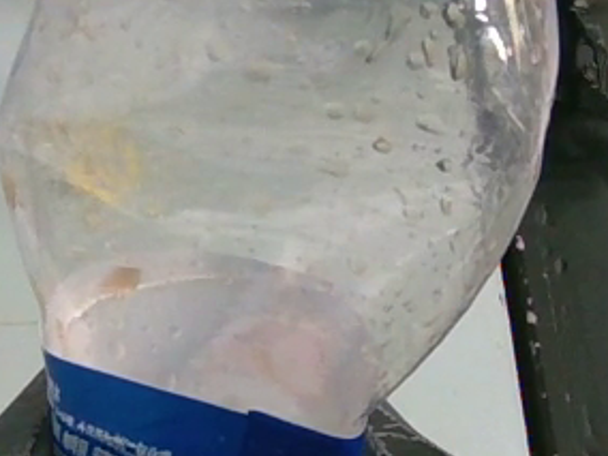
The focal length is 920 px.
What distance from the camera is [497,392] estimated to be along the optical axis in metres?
0.345

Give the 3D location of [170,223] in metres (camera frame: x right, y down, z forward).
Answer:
(-0.014, 0.000, 0.096)

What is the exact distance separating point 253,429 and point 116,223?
1.03 inches

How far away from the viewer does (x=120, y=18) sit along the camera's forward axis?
9.7 cm

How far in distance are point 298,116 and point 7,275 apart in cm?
29.4

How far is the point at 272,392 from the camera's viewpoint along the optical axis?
0.093m

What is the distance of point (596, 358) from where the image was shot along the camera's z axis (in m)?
0.351

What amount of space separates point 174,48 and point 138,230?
0.019 metres

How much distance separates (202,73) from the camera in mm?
95

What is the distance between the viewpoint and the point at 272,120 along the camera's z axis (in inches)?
3.70

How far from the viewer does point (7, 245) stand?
36.7 centimetres

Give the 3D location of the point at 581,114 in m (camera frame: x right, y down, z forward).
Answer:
(0.116, -0.048, 0.404)

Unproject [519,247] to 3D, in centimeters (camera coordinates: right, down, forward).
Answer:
(8.4, 0.8, 37.6)

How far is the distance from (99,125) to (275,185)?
2.0cm

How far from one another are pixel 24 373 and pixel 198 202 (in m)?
0.268

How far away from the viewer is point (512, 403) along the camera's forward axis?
34.2cm

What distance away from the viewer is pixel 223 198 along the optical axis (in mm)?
95
